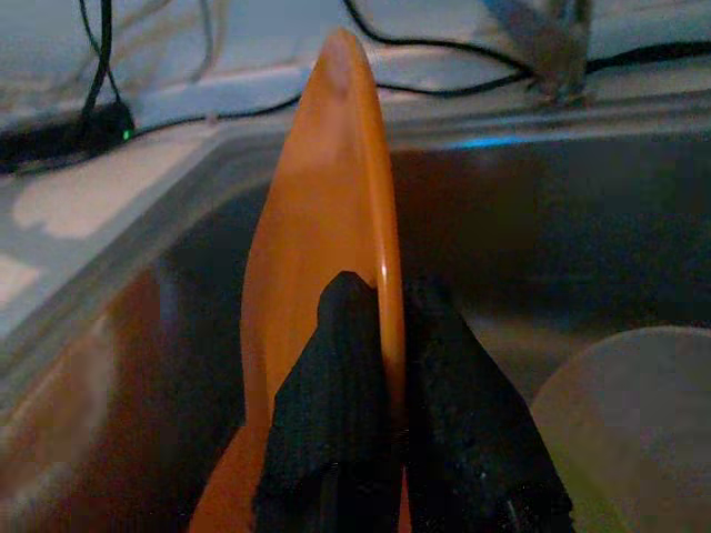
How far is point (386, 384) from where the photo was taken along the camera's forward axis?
68 millimetres

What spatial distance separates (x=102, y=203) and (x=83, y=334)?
0.430 feet

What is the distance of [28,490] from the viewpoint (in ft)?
0.61

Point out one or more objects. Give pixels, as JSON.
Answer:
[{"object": "grey round dish", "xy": [633, 434]}, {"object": "orange plate", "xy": [323, 278]}]

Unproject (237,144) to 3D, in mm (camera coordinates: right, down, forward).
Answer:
(-93, -96, 354)

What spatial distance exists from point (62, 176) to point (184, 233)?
0.18 m

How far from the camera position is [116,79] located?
0.41 meters

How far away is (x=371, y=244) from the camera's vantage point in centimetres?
7.9

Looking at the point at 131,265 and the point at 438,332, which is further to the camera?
the point at 131,265

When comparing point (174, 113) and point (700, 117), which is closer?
point (700, 117)

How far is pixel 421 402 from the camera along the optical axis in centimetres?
6.4

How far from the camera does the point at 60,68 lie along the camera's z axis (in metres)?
0.41

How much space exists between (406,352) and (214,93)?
1.271 ft

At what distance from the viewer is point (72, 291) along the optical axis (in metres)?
0.23

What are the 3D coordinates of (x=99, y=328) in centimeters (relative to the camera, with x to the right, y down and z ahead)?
(-13.0, 3.2, 22.7)

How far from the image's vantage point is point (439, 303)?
76 mm

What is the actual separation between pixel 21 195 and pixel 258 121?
199 mm

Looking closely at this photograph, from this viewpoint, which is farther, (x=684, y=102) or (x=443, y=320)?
(x=684, y=102)
